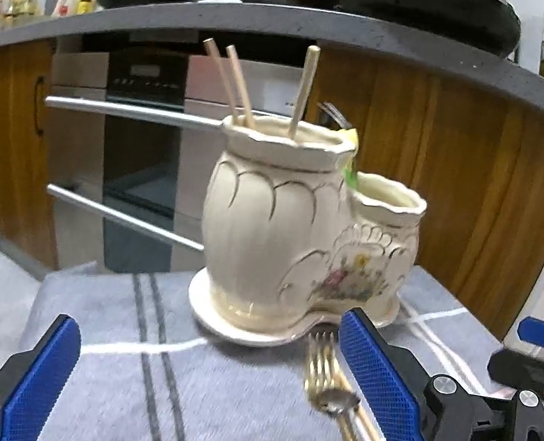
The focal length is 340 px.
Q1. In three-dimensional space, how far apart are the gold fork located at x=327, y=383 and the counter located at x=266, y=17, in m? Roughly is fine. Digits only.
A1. 0.44

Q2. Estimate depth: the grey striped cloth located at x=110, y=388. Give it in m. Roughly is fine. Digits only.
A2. 0.17

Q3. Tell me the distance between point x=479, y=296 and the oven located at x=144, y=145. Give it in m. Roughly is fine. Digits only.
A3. 0.63

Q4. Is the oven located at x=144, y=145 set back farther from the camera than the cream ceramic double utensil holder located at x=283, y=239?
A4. Yes.

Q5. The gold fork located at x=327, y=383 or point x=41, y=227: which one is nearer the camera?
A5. gold fork located at x=327, y=383

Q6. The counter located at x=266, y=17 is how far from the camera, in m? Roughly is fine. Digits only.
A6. 0.41

